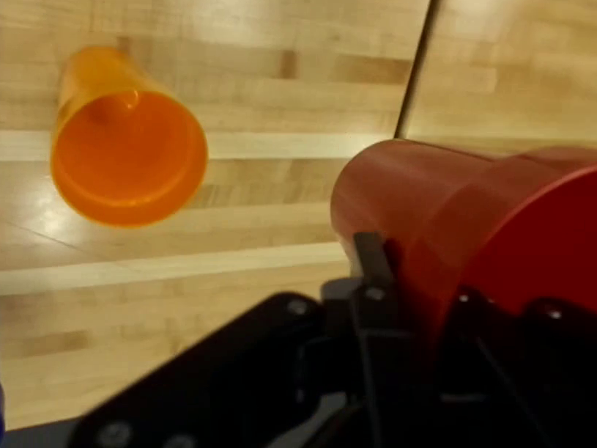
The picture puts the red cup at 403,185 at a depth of 6.7 inches.
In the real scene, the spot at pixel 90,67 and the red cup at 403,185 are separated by 10.6 inches, point to point.
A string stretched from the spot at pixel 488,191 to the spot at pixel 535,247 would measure 2.9 inches.
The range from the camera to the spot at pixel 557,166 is 4.8 inches.
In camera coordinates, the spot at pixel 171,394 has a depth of 3.6 inches.
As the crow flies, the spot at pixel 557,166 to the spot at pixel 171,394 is 3.8 inches.
